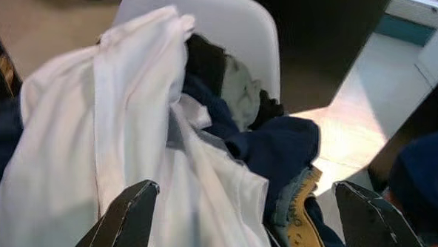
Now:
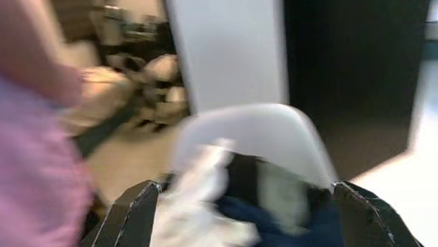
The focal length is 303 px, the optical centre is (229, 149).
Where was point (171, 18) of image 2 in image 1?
out of view
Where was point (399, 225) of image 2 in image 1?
on the gripper
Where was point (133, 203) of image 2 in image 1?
on the gripper
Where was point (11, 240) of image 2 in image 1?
out of view
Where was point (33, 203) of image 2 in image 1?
out of view
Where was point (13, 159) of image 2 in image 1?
out of view
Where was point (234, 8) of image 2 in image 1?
out of view
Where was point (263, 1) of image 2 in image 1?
out of view
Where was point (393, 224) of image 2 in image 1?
on the gripper
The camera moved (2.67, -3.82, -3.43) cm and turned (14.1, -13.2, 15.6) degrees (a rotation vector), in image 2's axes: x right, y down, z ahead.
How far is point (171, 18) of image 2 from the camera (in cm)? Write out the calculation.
Match in image 1: out of view, so can't triangulate
Estimated depth ≈ 98.8 cm
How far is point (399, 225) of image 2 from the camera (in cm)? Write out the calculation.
Match in image 1: it moves with the camera, so can't triangulate
Estimated depth ≈ 7.9 cm
